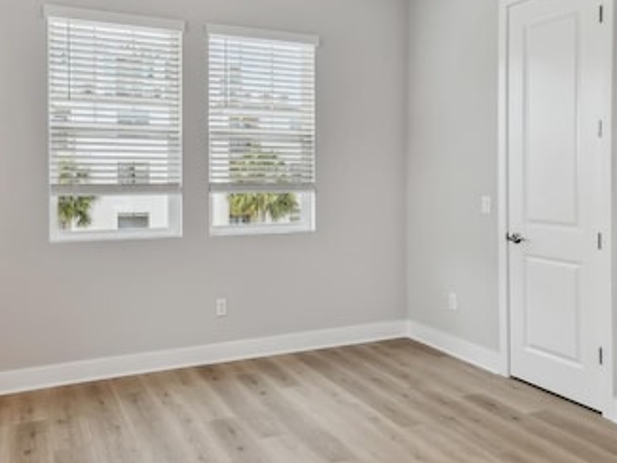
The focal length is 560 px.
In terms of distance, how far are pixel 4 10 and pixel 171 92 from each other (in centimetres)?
115

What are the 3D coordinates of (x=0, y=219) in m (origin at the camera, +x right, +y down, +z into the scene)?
(-1.89, -0.07, 3.22)

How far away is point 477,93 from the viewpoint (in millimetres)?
4066

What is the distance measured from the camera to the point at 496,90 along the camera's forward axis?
3907mm

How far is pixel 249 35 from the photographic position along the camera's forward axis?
12.8 feet

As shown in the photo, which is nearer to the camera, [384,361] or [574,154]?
[574,154]

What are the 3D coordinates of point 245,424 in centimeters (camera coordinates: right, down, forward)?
(-36, 103, 314)

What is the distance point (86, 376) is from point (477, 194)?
9.71 ft

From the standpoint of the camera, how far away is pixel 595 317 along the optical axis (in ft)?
11.3

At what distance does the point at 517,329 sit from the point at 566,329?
0.37 meters

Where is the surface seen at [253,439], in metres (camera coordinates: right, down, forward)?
(-0.30, 1.05, 2.98)

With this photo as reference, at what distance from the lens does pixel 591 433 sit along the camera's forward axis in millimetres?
3240

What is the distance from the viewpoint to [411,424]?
3.25 m

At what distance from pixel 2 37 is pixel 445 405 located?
3.46 metres

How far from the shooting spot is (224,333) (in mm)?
4080

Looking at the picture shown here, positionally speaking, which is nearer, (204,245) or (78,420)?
(78,420)

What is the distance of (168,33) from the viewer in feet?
11.8

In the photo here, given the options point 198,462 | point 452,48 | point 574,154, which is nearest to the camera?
point 198,462

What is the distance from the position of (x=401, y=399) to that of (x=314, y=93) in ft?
7.37

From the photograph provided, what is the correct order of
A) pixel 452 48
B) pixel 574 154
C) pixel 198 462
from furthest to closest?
pixel 452 48 > pixel 574 154 > pixel 198 462

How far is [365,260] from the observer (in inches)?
183

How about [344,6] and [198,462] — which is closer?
[198,462]

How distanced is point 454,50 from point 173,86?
6.97 feet
